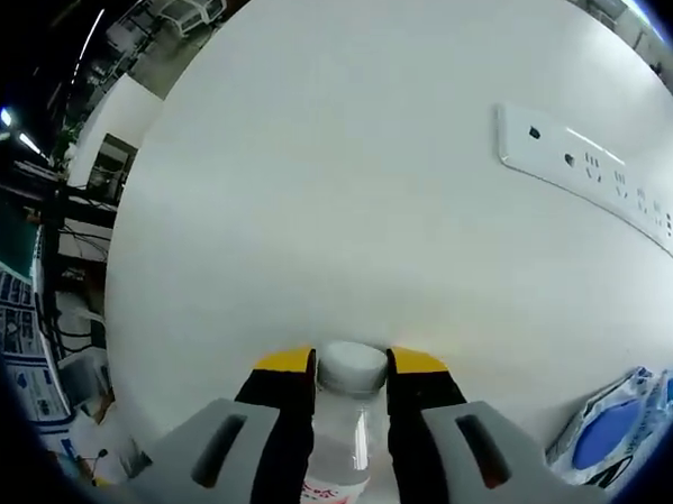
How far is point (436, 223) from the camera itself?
0.401 ft

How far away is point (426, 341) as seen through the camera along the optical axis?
0.382ft

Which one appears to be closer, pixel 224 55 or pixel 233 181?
pixel 233 181

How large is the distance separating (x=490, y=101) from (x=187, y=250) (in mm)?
266

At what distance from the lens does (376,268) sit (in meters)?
0.129

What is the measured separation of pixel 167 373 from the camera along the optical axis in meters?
0.170

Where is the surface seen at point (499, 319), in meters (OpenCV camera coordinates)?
(0.090, 0.039, 0.106)

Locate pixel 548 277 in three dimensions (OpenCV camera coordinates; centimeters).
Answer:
(12.5, 1.7, 9.8)

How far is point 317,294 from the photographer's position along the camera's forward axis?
13.7 centimetres

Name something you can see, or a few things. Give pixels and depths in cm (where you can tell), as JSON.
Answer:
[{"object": "clear water bottle", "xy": [339, 475]}, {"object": "white desk", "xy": [356, 183], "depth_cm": 13.8}, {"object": "blue packet", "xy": [610, 434]}]

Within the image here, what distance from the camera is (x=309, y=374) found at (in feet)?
0.283

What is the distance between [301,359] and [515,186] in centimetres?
15.0

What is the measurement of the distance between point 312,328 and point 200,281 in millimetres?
100

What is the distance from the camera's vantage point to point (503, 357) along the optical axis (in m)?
0.101

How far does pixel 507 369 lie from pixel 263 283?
0.161 meters

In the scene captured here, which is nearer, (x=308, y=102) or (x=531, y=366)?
(x=531, y=366)

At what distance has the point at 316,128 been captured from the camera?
0.151 metres

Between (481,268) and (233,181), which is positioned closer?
(481,268)
